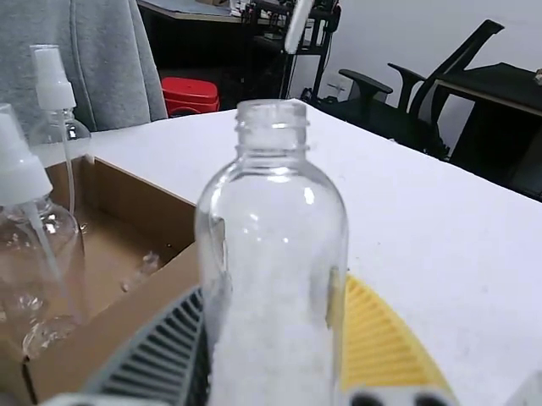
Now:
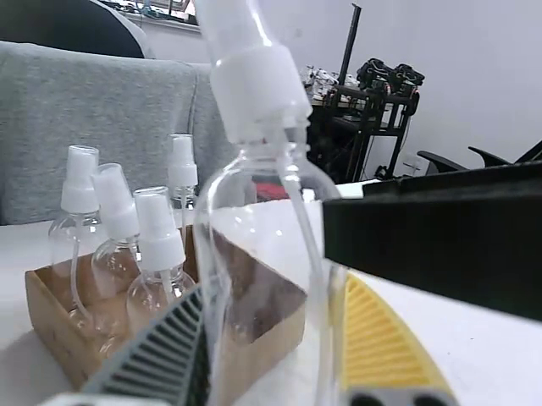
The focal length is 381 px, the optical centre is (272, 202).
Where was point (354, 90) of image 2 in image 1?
[273, 5]
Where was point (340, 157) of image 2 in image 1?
[263, 81]
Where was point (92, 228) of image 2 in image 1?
out of view
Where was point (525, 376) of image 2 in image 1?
[427, 271]
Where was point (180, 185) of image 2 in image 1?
[55, 108]
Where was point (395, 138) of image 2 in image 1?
[318, 57]
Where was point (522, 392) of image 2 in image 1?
[424, 285]
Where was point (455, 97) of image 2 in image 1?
[374, 11]
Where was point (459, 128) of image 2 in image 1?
[379, 44]
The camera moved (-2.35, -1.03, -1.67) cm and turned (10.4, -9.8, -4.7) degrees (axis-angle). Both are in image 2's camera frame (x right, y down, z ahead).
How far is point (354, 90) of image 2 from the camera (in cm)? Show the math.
Match in image 1: (273, 5)
Lens distortion: small
Corrected for the turn = (273, 5) rotated by (-10.4, 9.8, 4.7) degrees = (349, 87)
Disparity in x = 349 - 354 = -5 px, too small to triangulate
Depth by eye ≈ 171.6 cm
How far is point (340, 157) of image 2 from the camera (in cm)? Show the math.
Match in image 1: (263, 81)
Lens distortion: small
Corrected for the turn = (263, 81) rotated by (-10.4, 9.8, 4.7) degrees = (335, 155)
Disparity in x = 335 - 340 = -5 px, too small to triangulate
Depth by eye ≈ 198.5 cm
